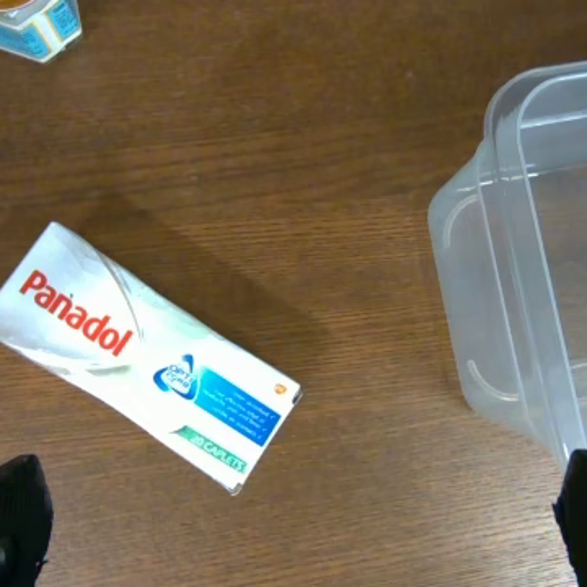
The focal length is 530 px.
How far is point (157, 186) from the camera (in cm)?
24.2
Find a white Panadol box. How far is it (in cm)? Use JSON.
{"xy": [74, 312], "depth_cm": 20.4}
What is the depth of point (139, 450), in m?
0.23
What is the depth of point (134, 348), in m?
0.20
